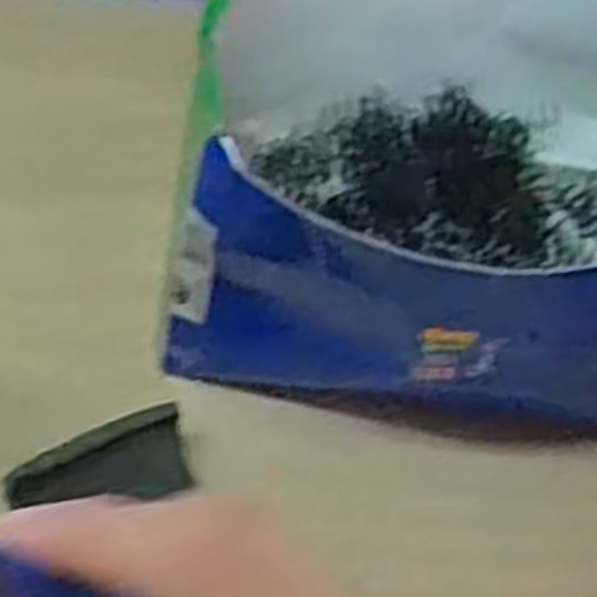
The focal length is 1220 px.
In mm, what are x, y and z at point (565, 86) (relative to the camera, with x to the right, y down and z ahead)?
(127, -100, 605)

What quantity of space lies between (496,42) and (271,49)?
0.11 m

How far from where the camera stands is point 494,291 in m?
0.41

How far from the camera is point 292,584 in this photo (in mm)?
224

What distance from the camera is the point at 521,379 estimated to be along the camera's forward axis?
0.46 metres

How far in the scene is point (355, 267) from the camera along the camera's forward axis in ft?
1.38

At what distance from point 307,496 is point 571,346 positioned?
118mm

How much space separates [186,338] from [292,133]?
150 mm

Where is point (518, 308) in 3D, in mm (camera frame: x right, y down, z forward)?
(75, 4, 427)

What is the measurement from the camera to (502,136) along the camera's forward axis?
608 mm

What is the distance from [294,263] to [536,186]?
20.4 centimetres

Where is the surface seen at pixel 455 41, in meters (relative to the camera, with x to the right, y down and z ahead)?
(0.075, -0.124, 0.610)

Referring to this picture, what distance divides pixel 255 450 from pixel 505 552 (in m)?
0.11

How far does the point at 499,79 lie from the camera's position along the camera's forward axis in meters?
0.62

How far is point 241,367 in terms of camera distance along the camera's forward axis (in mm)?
498

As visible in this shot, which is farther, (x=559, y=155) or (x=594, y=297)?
(x=559, y=155)

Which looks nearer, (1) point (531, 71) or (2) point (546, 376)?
(2) point (546, 376)

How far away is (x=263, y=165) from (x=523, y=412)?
0.648 ft

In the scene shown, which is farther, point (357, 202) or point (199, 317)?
point (357, 202)

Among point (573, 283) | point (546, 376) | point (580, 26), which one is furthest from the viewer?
point (580, 26)

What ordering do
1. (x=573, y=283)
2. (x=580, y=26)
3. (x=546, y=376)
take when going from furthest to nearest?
(x=580, y=26) → (x=546, y=376) → (x=573, y=283)

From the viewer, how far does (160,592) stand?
213 mm

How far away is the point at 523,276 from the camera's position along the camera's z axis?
400mm
